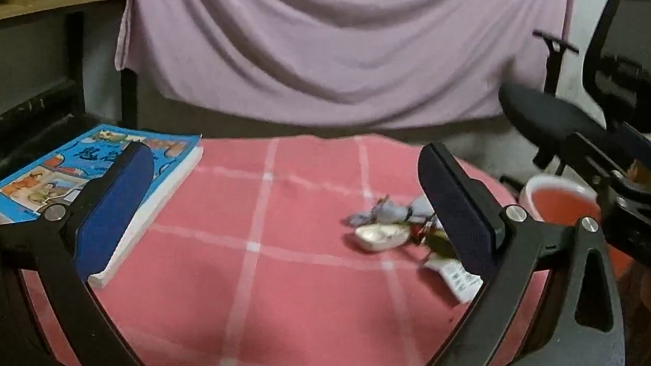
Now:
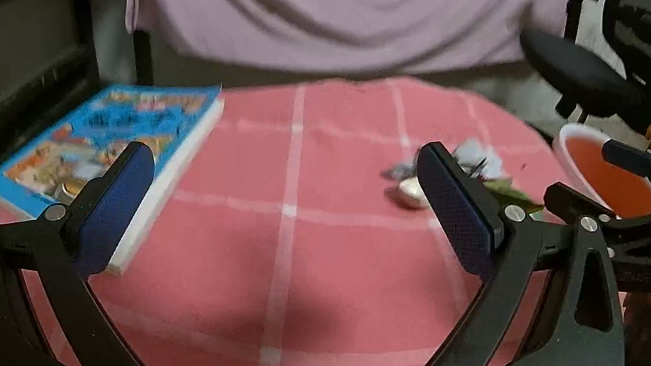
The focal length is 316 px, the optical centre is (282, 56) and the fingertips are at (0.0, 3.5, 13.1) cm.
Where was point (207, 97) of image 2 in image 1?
[187, 143]
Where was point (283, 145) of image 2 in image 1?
[253, 190]
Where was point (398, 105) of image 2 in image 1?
[363, 160]
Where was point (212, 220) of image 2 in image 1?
[184, 250]
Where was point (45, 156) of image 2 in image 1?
[38, 180]
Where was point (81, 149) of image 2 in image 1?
[72, 177]
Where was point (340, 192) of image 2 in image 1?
[301, 234]
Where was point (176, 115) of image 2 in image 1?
[158, 156]
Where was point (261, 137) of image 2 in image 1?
[233, 182]
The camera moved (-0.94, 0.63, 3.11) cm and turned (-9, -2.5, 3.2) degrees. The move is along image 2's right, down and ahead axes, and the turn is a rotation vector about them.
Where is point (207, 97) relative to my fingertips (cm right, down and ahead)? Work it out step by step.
Match in image 1: (187, 143)
Lens distortion: small
Corrected for the turn = (187, 143) rotated by (9, 2.5, -3.2) degrees = (208, 95)
Disparity in y = 95 − 97 = -2 px, too small to triangulate
Estimated depth ≈ 29.9 cm
Right of the camera ≈ -7.3 cm
Down from the camera ≈ 4.0 cm
Offset = (right, down, depth) − fingertips = (-7.3, 4.0, 29.9) − (0.0, 3.5, 13.1) = (-7.3, 0.5, 16.8) cm
Between the fingers? no
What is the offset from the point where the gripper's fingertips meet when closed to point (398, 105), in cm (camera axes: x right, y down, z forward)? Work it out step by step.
Match in image 1: (363, 160)
Lens distortion: small
Corrected for the turn = (363, 160) rotated by (9, 2.5, -3.2) degrees = (379, 103)
Disparity in x = 379 − 398 = -19 px
Pixels from centre = 379 − 282 = 97 px
Depth = (focal length × move right − pixels from centre × move ahead) / disparity = (316 × (-0.94) − 97 × 3.11) / (-19) = (-297.04 − 301.67) / (-19) = -598.71 / (-19) = 31.5 cm
Right of the camera ≈ 12.3 cm
Down from the camera ≈ 5.2 cm
Offset = (right, down, depth) − fingertips = (12.3, 5.2, 31.5) − (0.0, 3.5, 13.1) = (12.3, 1.7, 18.4) cm
Between the fingers? no
